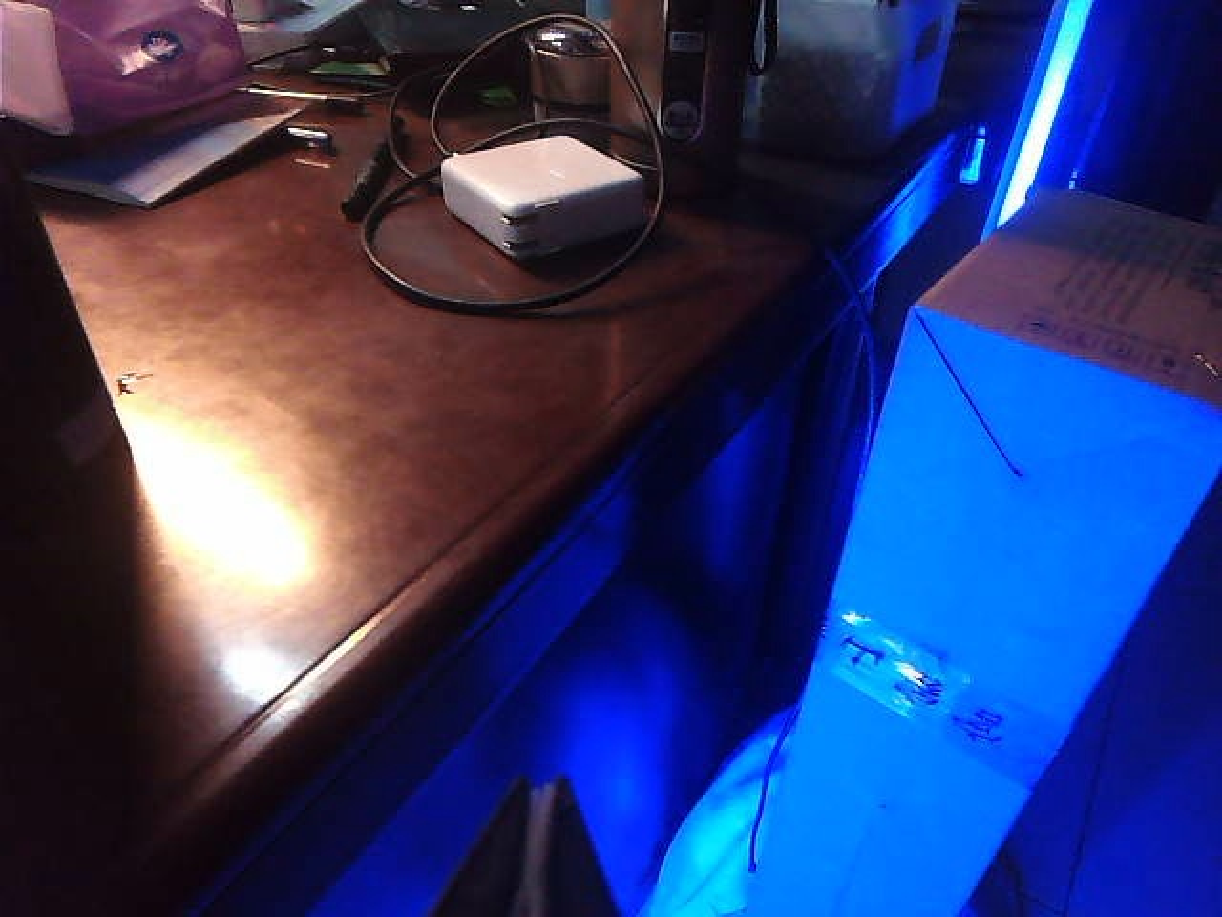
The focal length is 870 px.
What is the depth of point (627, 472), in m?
0.311
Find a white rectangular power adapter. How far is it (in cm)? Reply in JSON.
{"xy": [545, 195], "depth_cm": 40.6}
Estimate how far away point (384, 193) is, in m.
0.472
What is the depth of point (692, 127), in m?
0.458
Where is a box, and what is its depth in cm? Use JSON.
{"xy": [1045, 459], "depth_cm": 32.1}
